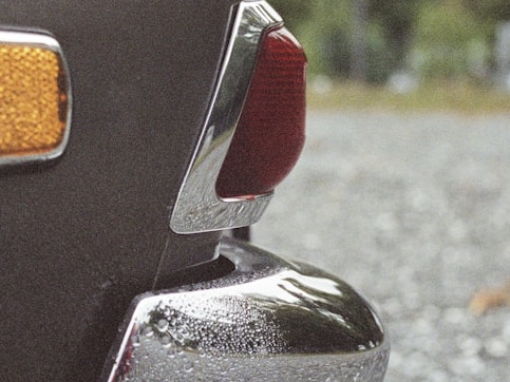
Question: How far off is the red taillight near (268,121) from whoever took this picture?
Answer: approximately 24.6 in

